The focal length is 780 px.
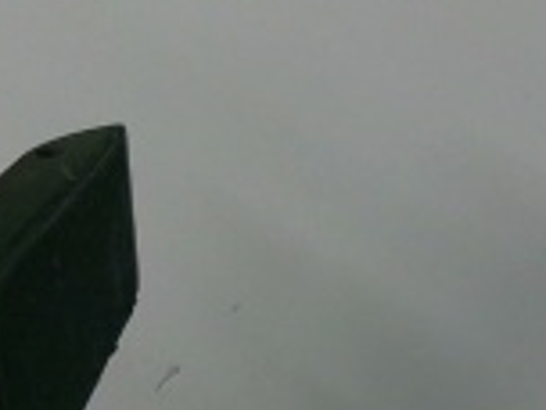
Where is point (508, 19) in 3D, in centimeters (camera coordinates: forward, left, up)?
(20.0, -6.3, 4.9)

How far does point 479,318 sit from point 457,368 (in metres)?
0.012

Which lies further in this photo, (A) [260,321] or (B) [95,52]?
(B) [95,52]

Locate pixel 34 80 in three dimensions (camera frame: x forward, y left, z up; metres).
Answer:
(0.205, 0.060, 0.032)

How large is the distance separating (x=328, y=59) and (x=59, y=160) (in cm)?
12.0

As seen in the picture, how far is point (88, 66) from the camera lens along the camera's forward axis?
205 millimetres

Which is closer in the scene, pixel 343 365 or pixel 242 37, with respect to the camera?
pixel 343 365

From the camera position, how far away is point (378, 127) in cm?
18.9

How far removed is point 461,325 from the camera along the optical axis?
165 mm

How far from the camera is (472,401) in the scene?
0.157 metres

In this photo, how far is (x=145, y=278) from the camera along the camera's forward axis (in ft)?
0.581

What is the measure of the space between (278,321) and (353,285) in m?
0.018

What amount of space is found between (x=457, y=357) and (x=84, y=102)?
0.109 m

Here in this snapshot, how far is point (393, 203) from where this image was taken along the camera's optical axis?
0.179 metres

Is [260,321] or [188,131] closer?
[260,321]

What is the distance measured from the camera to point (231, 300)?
0.566 feet

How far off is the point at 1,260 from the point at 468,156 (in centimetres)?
13.2

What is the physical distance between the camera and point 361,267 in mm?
173

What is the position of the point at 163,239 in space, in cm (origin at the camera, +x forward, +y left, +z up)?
(18.1, 2.4, -0.7)

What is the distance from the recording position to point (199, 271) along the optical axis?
176mm

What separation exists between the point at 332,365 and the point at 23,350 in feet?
0.320
